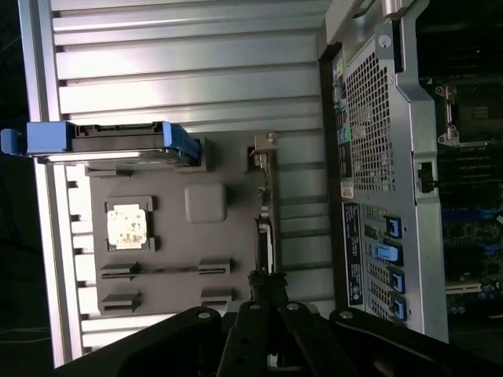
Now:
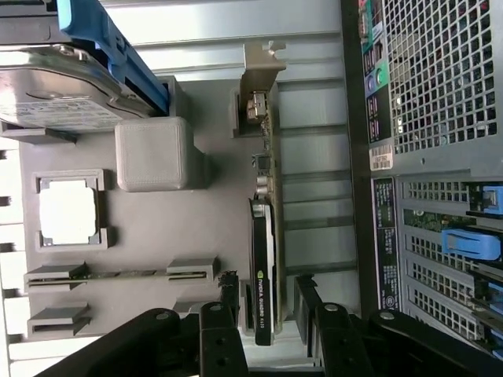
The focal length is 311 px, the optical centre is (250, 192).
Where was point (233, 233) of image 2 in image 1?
[243, 241]
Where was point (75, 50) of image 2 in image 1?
[166, 150]
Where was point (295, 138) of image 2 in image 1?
[288, 172]
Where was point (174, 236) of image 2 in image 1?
[201, 243]
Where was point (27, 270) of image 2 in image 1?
[96, 267]
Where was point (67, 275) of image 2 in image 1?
[128, 270]
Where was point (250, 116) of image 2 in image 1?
[256, 164]
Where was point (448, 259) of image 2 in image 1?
hidden
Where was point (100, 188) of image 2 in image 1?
[150, 209]
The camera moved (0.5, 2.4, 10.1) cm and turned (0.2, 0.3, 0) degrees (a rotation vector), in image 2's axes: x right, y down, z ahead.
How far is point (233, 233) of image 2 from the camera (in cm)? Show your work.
In image 1: (243, 241)
Lens distortion: small
Without the rotation = (243, 241) rotated by (-0.2, -0.3, 0) degrees = (241, 242)
Disparity in y = 242 - 233 = 9 px, too small to triangulate
Depth: about 25.9 cm
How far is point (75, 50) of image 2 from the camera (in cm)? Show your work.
In image 1: (166, 150)
Lens distortion: small
Without the rotation = (166, 150) rotated by (-0.2, -0.3, 0) degrees = (164, 151)
Disparity in y = 151 - 50 = 101 px
Pixels from centre = 151 - 192 = -41 px
Depth = (focal length * move down - pixels from centre * move ahead) / disparity = (311 * 2.4 - (-41) * 10.1) / 101 = (746.4 - (-414.1)) / 101 = 1160.5 / 101 = 11.5 cm
